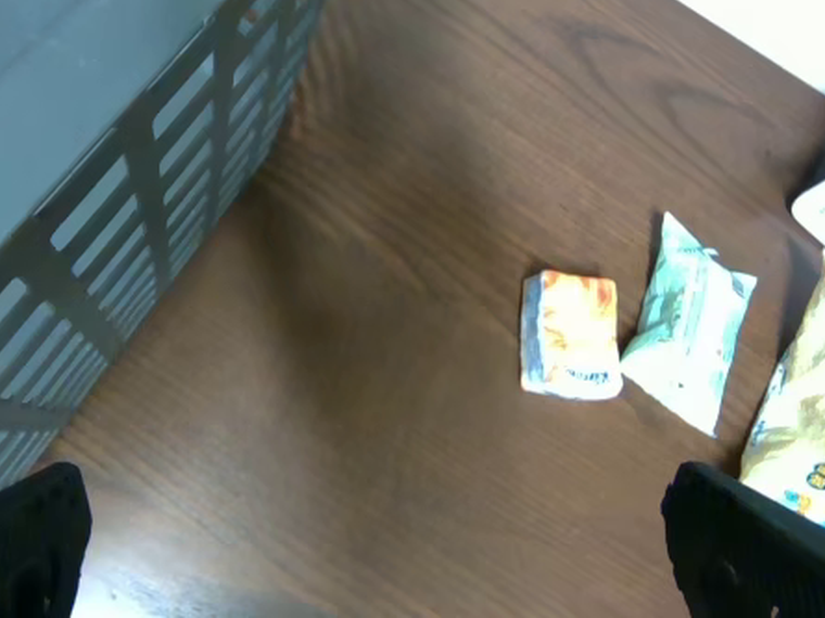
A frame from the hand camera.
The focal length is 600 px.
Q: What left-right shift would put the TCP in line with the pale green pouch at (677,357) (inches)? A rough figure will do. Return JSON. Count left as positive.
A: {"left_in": -7}
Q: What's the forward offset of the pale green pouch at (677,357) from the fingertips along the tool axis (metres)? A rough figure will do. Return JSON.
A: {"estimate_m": 0.24}
